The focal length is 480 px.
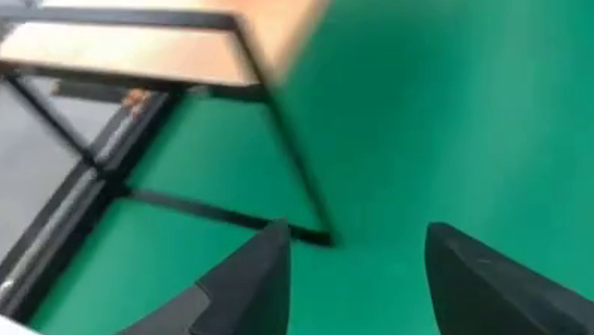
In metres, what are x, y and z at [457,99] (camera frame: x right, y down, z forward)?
(0.122, -0.052, 0.362)

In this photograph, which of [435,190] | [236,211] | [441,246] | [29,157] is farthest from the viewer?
[29,157]

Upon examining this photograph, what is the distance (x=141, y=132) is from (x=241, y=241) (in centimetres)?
14.9

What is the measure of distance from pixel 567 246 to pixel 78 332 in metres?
0.320

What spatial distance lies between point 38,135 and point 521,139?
7.119 ft

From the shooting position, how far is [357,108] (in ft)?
1.270

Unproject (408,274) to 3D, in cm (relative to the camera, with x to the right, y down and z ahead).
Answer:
(6.8, 6.5, 29.0)

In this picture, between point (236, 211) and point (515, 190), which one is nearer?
point (515, 190)

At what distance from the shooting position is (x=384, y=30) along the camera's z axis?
43.7 cm

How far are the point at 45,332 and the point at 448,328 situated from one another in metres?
0.336

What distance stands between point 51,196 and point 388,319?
6.001ft

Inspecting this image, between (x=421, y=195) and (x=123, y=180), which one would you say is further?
(x=123, y=180)

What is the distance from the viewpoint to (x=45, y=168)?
6.364 ft

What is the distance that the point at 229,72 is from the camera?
22.0 cm

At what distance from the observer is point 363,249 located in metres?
0.310

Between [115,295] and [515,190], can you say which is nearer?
[515,190]

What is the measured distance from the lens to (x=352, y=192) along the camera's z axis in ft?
1.113

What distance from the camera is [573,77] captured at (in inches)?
13.51

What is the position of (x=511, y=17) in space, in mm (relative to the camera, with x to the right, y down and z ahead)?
(182, -127, 401)

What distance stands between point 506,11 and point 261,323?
1.351 feet

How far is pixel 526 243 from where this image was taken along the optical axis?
0.280 metres

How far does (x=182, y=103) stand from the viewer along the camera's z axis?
452 millimetres

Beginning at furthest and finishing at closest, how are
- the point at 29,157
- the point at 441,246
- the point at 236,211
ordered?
1. the point at 29,157
2. the point at 236,211
3. the point at 441,246
